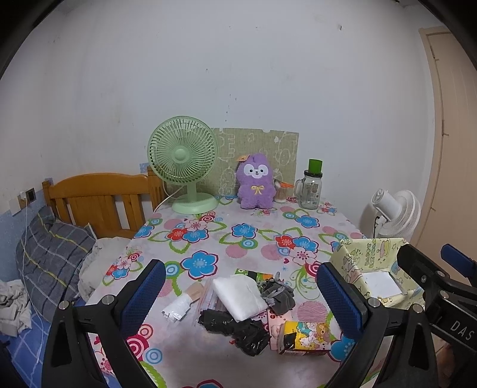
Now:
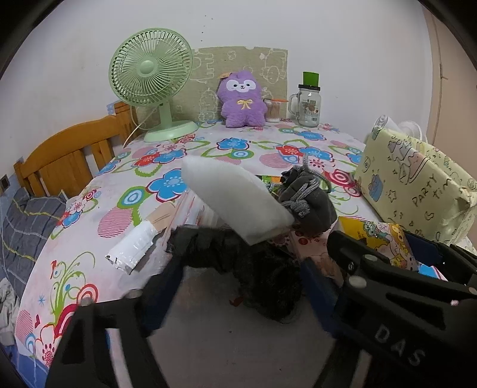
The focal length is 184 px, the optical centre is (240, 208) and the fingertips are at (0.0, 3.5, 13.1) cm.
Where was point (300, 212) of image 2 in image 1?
[270, 304]
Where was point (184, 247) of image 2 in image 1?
[208, 322]
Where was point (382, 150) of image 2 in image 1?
[339, 260]
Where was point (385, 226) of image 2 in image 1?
[314, 325]
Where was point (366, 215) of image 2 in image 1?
[323, 301]
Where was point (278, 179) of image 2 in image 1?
[266, 277]
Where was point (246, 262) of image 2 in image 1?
[239, 329]
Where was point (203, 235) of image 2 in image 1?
[218, 319]
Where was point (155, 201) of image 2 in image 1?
[187, 277]
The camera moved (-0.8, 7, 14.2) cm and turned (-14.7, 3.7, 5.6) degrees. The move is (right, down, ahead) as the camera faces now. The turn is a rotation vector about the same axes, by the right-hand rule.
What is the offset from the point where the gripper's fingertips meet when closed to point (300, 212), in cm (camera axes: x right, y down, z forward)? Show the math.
Same point in image 1: (270, 304)
Lens distortion: too large to triangulate
Depth ≈ 14.4 cm
Right of the camera ≈ 4.9 cm
Down from the camera ≈ 0.3 cm
From the fingertips = (right, down, depth) − fingertips = (4.9, 0.3, 14.4) − (0.0, 3.5, 13.1) = (4.9, -3.2, 1.3) cm
Would the fingertips close on that exact spot? no
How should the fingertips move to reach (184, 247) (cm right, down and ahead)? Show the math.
Same point in image 1: (208, 322)
Lens distortion: large, but it mostly cancels out here
Without the rotation = (208, 322) rotated by (14.7, -3.7, -5.6) degrees = (208, 268)
Disparity in x = 208 − 184 = 24 px
Pixels from centre = 208 − 240 = -32 px
Depth = (focal length × move right − pixels from centre × move ahead) ÷ disparity = (184 × (-0.8) − (-32) × 14.2) ÷ 24 = (-147.2 − (-454.4)) ÷ 24 = 307.2 ÷ 24 = 12.8 cm
Right of the camera ≈ -4.1 cm
Down from the camera ≈ 2.9 cm
From the fingertips = (right, down, depth) − fingertips = (-4.1, 2.9, 12.8) − (0.0, 3.5, 13.1) = (-4.1, -0.6, -0.3) cm
Would the fingertips close on that exact spot? maybe
